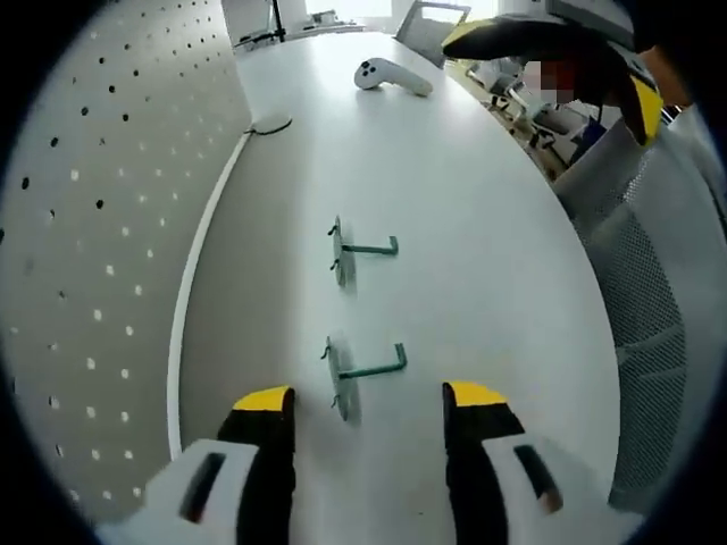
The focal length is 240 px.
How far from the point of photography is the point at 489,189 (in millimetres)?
191

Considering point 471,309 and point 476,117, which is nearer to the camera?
point 471,309

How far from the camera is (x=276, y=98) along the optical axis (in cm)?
30.6

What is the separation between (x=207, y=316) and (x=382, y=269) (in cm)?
12.7

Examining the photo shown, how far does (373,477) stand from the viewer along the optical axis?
3.88 inches

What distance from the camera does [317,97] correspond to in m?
0.293

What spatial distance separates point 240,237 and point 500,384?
0.694 feet

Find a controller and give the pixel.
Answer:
(390, 76)

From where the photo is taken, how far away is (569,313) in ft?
0.447

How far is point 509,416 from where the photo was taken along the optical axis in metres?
0.066

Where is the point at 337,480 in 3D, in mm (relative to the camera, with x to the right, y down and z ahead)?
(-16, 114, 97)

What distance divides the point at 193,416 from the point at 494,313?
0.213 m

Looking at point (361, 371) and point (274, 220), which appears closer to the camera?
point (361, 371)

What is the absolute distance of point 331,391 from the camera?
122 mm

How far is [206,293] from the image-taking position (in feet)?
0.486

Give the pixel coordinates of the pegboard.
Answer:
(102, 227)

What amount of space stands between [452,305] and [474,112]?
1.026 ft

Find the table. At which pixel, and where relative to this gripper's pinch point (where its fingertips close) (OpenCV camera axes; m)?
[477, 227], offset (0.089, -0.089, 0.046)

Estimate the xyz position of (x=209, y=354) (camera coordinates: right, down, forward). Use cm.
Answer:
(-10.4, 5.1, 12.9)

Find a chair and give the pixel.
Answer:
(648, 284)

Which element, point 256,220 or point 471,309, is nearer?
point 471,309
